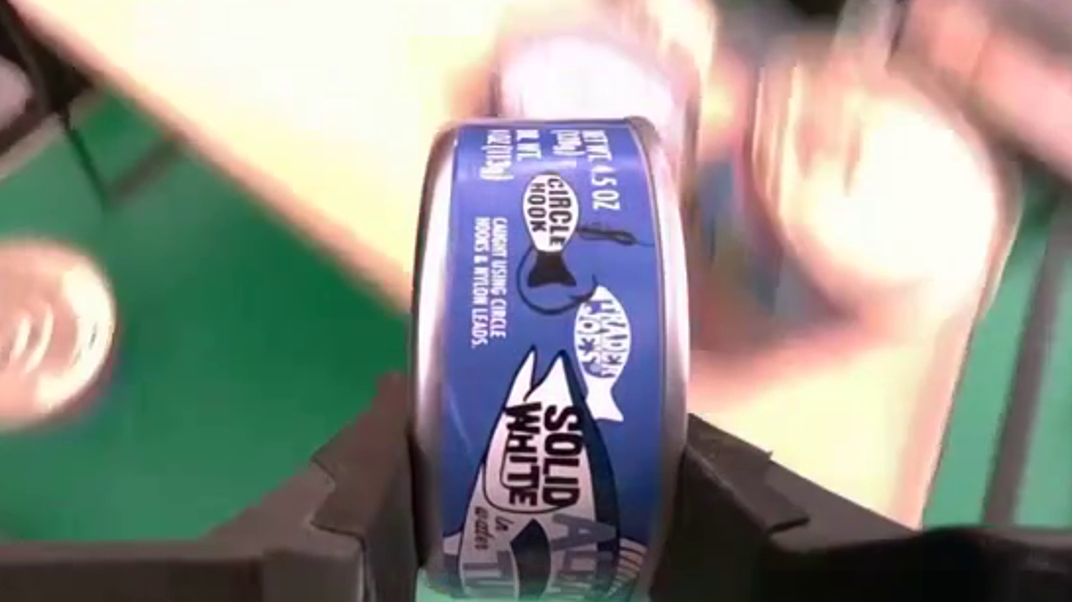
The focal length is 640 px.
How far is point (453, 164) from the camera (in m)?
0.090
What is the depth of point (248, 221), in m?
0.393
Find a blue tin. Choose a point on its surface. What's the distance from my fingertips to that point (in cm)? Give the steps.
Where the fingertips would meet: pixel (523, 408), depth ≈ 10.9 cm
Blue tin: pixel (549, 335), depth ≈ 8.0 cm
Forward = object depth - fingertip depth = 8.0 - 10.9 = -2.9 cm
Right of the fingertips ≈ 0.0 cm
Down from the fingertips ≈ -1.4 cm
Straight-line distance = √(forward² + right² + down²) = √((-2.9)² + 0.0² + (-1.4)²) = 3.2 cm
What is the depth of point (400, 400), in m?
0.097
